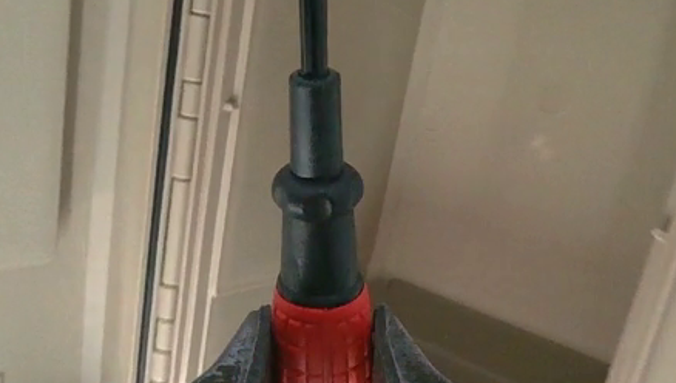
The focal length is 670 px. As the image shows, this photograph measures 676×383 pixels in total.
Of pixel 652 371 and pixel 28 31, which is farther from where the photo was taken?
pixel 28 31

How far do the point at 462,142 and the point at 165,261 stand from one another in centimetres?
20.1

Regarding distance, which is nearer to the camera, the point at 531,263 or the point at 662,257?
the point at 662,257

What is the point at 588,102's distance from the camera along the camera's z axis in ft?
1.263

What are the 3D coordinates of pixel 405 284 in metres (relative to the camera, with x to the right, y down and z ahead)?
(0.047, 0.066, 0.465)

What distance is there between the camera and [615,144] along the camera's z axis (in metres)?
0.377

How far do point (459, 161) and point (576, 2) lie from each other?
4.51 inches

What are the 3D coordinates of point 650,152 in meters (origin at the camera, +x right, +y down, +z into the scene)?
(0.171, -0.021, 0.367)

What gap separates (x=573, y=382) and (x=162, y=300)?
25.1 centimetres

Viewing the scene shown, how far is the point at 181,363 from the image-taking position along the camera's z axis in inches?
14.25

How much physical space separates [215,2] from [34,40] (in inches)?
3.19

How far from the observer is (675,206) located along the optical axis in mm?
213

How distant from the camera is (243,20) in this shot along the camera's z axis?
1.052 ft

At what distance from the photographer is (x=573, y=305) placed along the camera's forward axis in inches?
15.68

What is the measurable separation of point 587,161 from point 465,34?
10.9 centimetres

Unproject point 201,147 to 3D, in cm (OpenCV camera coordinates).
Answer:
(-6.8, -2.1, 33.2)

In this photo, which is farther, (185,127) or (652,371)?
(185,127)

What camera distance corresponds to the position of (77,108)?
0.317 metres

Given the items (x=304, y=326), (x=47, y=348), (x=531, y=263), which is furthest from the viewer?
(x=531, y=263)

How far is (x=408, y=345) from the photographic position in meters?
0.116

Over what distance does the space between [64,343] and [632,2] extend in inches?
13.95

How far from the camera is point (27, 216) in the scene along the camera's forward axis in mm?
305

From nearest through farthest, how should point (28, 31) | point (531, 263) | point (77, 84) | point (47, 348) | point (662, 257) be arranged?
point (662, 257)
point (28, 31)
point (77, 84)
point (47, 348)
point (531, 263)
